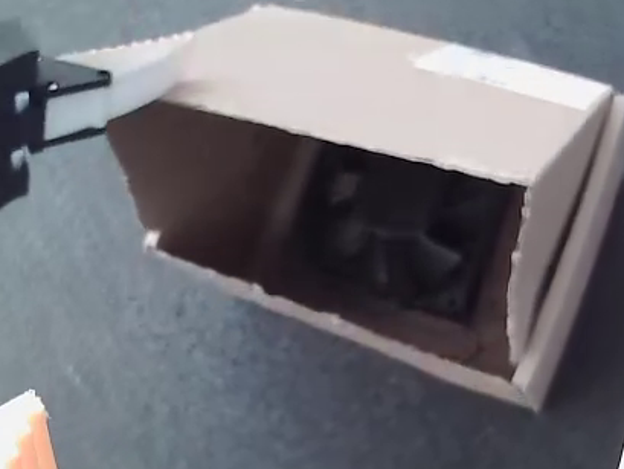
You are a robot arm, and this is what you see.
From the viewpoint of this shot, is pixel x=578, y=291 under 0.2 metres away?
no
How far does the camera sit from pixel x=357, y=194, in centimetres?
approximately 39.5 centimetres
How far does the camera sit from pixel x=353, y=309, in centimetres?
approximately 39.2 centimetres
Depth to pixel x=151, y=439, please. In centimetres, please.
approximately 42.7 centimetres
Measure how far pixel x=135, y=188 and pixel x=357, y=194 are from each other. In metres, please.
approximately 0.111 metres
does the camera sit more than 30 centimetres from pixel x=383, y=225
yes
